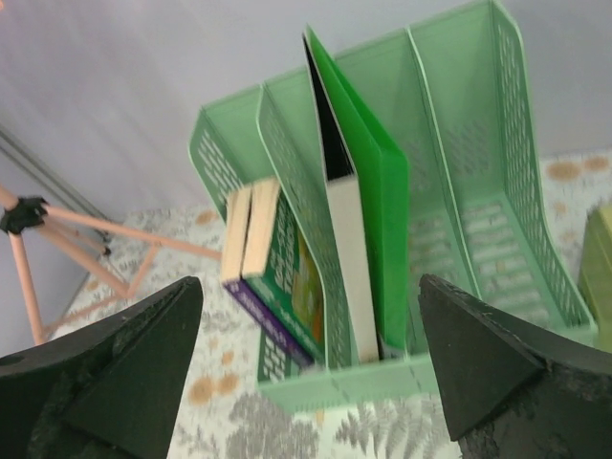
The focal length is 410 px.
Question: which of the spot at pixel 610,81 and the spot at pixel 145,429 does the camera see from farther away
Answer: the spot at pixel 610,81

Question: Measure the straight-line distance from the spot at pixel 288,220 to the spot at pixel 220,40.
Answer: 0.28 m

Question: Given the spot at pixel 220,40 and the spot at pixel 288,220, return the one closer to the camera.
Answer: the spot at pixel 288,220

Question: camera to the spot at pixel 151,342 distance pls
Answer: 0.10 m

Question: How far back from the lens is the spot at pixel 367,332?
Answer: 0.37 m

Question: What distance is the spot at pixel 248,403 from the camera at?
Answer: 0.52 m

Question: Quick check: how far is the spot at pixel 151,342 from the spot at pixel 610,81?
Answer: 0.59 m

